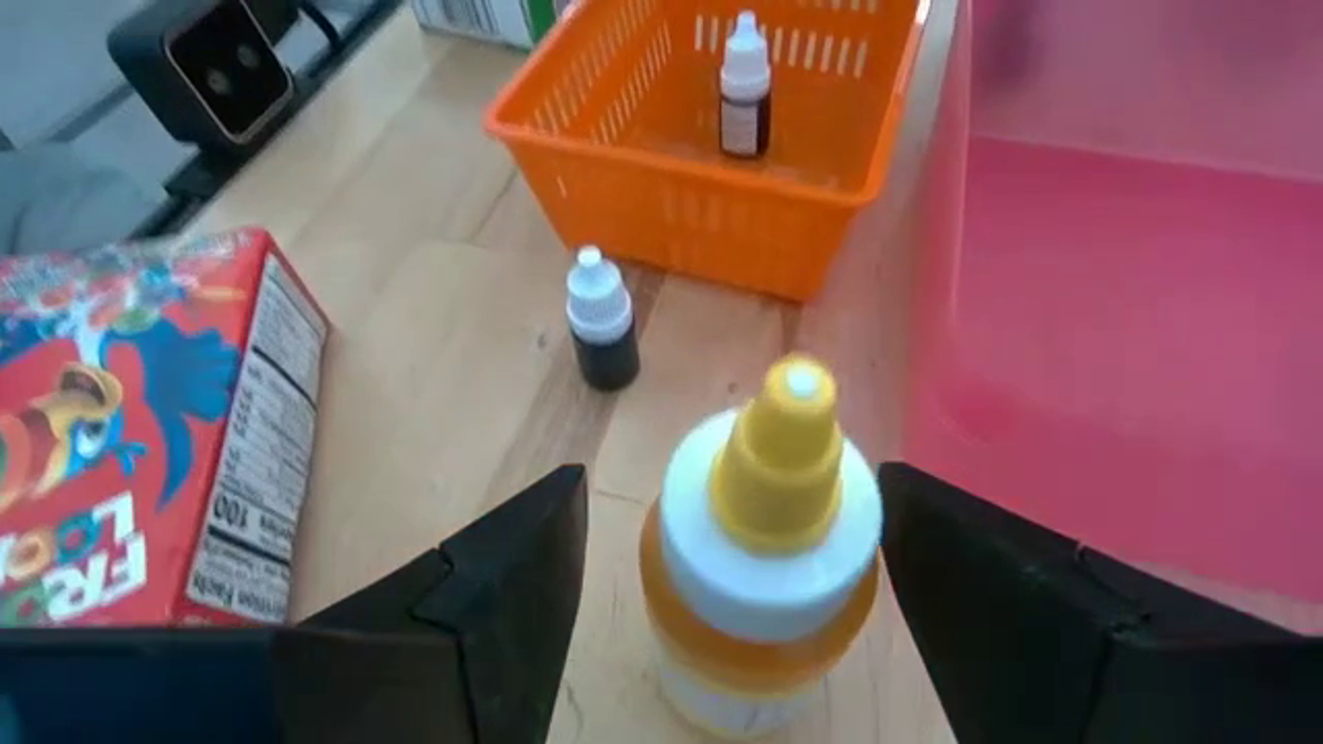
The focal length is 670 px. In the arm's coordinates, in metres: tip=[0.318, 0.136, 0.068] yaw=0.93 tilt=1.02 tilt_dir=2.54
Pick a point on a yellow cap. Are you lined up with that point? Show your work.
Yellow cap: at (774, 486)
Where the gripper would land if lowered straight down: (730, 489)
Error right in the picture ≈ 0.004 m
Error up in the picture ≈ -0.016 m
Picture right, in the arm's axes = (cos(yaw), sin(yaw)) = (cos(0.93), sin(0.93)) = (0.598, 0.802)
Picture up, in the arm's axes = (-sin(yaw), cos(yaw)) = (-0.802, 0.598)
Move = error right × picture right + error up × picture up = 0.004 × (0.598, 0.802) + (-0.016) × (-0.802, 0.598) = (0.015, -0.006) m
New position = tip + move = (0.318, 0.136) + (0.015, -0.006) = (0.333, 0.130) m
Distance to move = √(0.015² + (-0.006)²) = 0.016 m
Lined up (within 0.02 m)? 0.016 < 0.02, so yes
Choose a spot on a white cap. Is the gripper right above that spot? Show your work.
White cap: at (600, 311)
Where the gripper would land if lowered straight down: (730, 489)
Error right in the picture ≈ -0.029 m
Error up in the picture ≈ 0.068 m
Picture right, in the arm's axes = (cos(yaw), sin(yaw)) = (cos(0.93), sin(0.93)) = (0.598, 0.802)
Picture up, in the arm's axes = (-sin(yaw), cos(yaw)) = (-0.802, 0.598)
Move = error right × picture right + error up × picture up = -0.029 × (0.598, 0.802) + 0.068 × (-0.802, 0.598) = (-0.072, 0.017) m
New position = tip + move = (0.318, 0.136) + (-0.072, 0.017) = (0.246, 0.153) m
Distance to move = √((-0.072)² + 0.017²) = 0.074 m
Lined up (within 0.02 m)? 0.074 ≥ 0.02, so no
